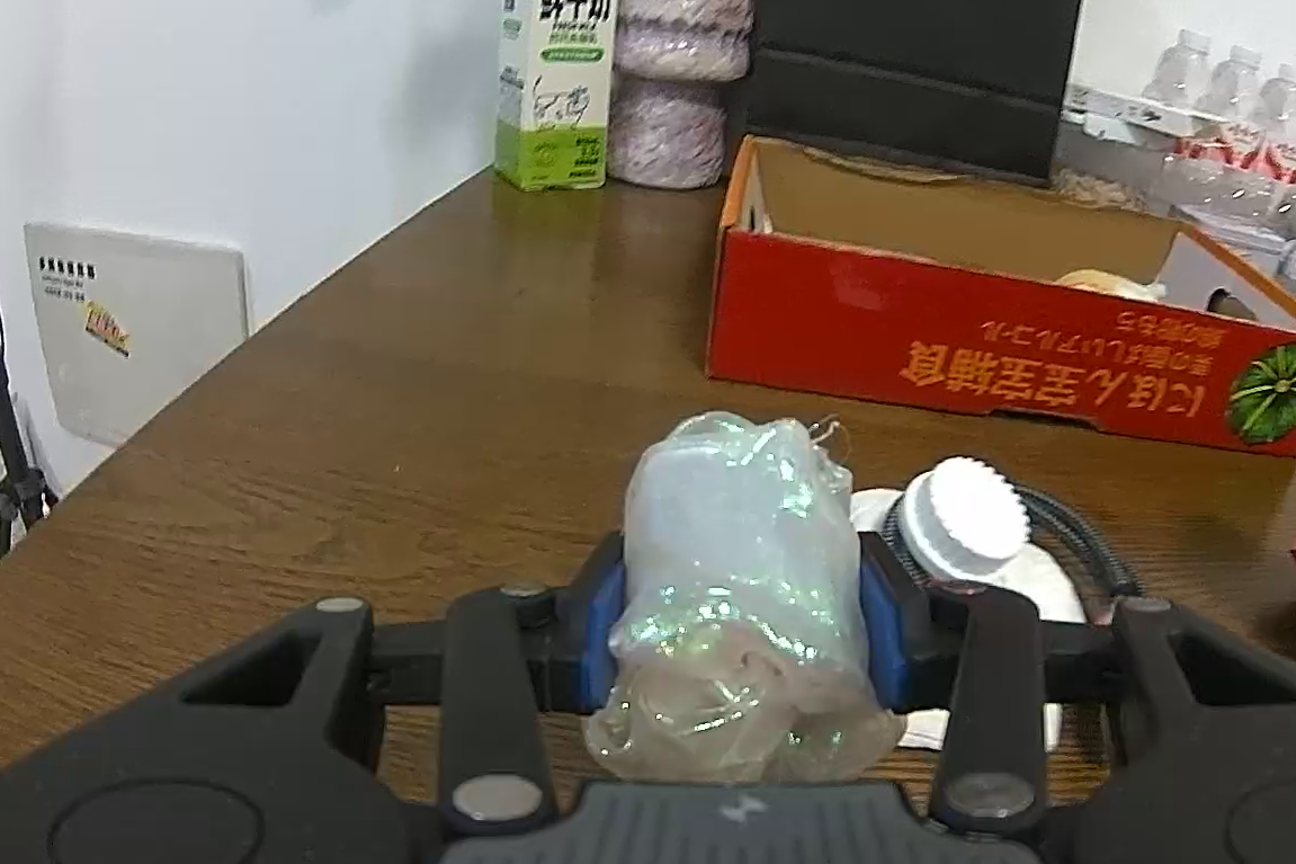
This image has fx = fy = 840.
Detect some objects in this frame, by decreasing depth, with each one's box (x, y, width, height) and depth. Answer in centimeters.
- clear plastic bottle: [1195, 46, 67, 73], 71.3 cm
- clear plastic bottle: [1144, 29, 68, 78], 71.1 cm
- white ribbed plastic cap: [897, 457, 131, 122], 24.0 cm

